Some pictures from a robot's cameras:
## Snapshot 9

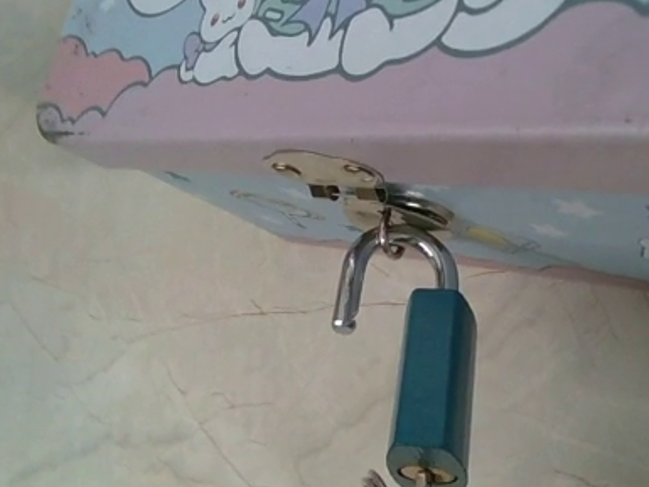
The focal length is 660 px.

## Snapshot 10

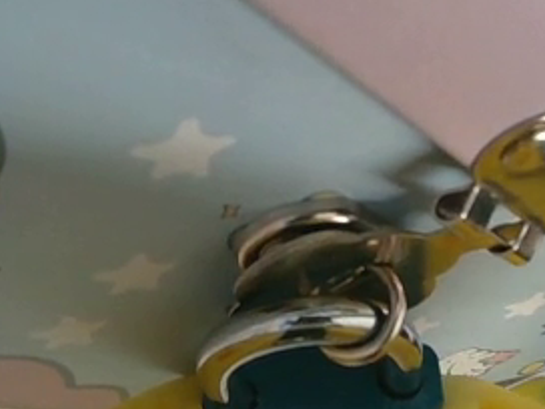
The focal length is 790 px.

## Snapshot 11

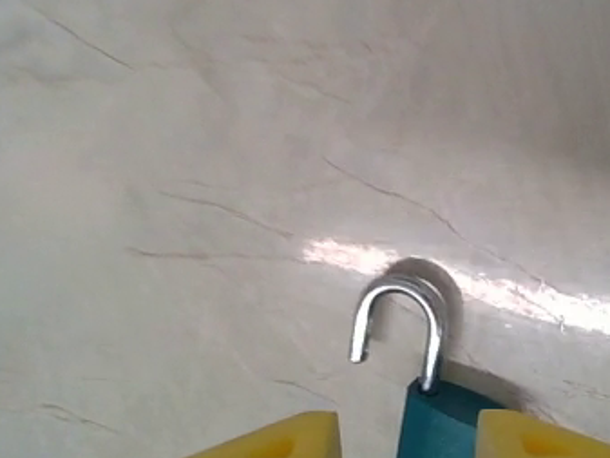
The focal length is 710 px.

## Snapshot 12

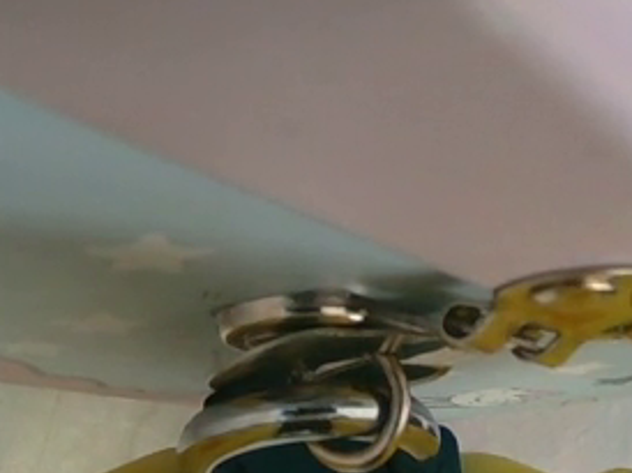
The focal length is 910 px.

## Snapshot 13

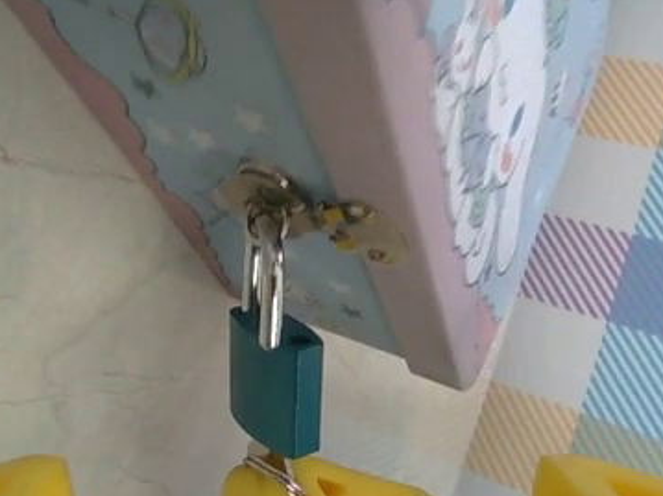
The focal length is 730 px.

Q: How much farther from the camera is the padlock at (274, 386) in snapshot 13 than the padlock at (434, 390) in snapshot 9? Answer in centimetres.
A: 5.8 centimetres
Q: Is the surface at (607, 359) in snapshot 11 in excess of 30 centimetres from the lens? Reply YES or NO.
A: NO
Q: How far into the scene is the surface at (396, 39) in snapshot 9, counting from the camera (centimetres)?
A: 9.2 centimetres
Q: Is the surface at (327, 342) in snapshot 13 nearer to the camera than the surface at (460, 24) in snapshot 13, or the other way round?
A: the surface at (460, 24) in snapshot 13
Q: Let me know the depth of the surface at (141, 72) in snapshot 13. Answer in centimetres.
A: 12.4 centimetres
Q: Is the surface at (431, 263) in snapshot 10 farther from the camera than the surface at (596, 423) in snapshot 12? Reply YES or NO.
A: NO
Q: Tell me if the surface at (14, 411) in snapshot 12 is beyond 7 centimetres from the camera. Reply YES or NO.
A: YES
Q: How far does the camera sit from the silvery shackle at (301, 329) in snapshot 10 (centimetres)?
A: 6.9 centimetres
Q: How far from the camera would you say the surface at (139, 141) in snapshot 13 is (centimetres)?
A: 15.0 centimetres
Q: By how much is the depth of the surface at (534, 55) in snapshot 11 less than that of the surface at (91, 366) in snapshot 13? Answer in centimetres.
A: 4.6 centimetres
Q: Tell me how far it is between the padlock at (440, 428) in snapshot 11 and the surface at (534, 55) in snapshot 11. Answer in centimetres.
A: 7.8 centimetres
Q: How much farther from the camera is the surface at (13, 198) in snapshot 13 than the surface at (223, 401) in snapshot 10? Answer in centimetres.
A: 5.2 centimetres
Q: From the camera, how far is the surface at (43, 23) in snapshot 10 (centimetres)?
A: 4.6 centimetres
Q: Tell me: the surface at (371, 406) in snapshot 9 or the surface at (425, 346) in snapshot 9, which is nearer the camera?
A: the surface at (425, 346) in snapshot 9
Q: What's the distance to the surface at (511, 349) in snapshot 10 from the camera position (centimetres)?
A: 12.7 centimetres
